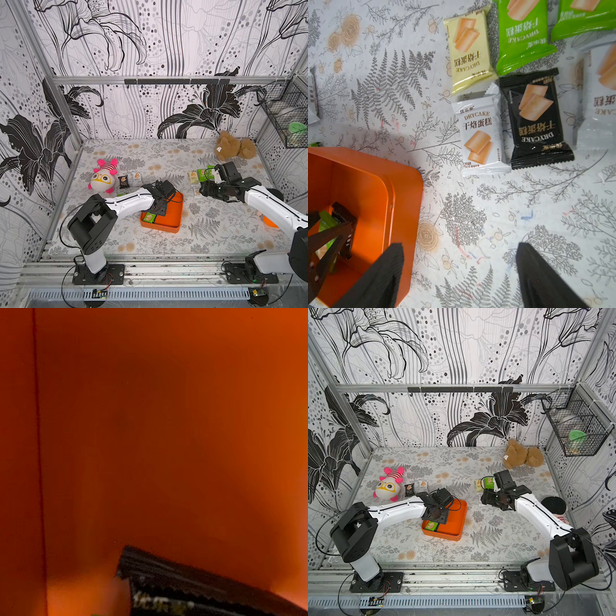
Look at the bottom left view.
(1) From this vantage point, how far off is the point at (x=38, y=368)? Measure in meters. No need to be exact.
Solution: 0.12 meters.
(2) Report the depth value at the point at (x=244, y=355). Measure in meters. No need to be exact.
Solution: 0.10 meters.
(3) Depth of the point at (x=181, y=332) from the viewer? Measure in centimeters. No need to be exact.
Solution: 11 centimeters.
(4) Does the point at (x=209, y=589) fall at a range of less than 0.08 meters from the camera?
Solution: No.
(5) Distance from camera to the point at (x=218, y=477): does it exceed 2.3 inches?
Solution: Yes.
